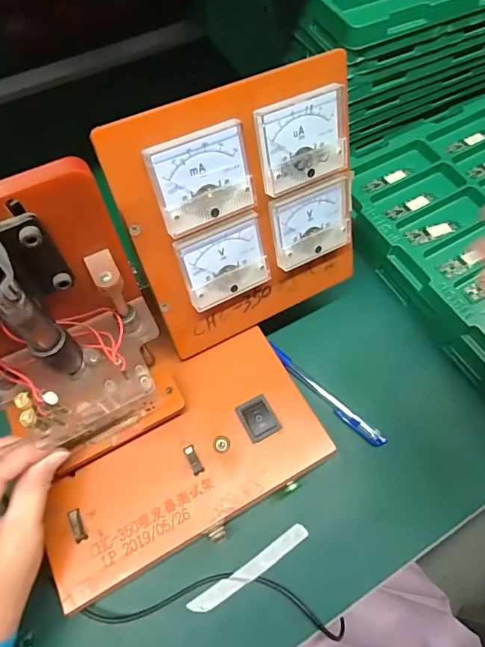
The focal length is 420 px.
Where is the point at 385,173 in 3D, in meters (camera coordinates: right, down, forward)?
(0.163, -0.172, 0.473)

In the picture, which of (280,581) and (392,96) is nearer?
(280,581)

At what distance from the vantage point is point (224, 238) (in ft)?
0.987

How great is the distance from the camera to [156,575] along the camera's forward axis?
329 millimetres

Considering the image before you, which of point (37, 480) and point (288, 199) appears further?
point (288, 199)

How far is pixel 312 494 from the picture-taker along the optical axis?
36.2 cm

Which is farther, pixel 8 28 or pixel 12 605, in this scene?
pixel 8 28

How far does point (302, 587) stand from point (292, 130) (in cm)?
33.9

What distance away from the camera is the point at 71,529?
295 millimetres

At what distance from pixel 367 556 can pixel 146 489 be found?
18.4 cm

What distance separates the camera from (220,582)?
32.9 cm

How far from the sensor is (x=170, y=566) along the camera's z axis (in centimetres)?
33.2

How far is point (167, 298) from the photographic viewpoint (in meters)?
0.313

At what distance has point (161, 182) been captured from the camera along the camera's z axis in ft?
0.845

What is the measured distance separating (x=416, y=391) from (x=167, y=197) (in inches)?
13.61

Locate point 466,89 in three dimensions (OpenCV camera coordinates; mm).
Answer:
(304, -317, 560)

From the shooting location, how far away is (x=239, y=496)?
12.23 inches

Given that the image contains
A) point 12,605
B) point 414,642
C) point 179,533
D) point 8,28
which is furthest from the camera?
point 8,28

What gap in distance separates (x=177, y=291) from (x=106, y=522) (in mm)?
174

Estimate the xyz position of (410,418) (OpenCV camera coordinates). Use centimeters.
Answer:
(18.7, 10.5, 46.9)

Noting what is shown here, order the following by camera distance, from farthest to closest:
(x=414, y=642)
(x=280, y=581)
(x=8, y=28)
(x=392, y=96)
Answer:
1. (x=8, y=28)
2. (x=392, y=96)
3. (x=414, y=642)
4. (x=280, y=581)

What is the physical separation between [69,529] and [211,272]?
20.9 centimetres

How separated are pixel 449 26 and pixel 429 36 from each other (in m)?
0.025
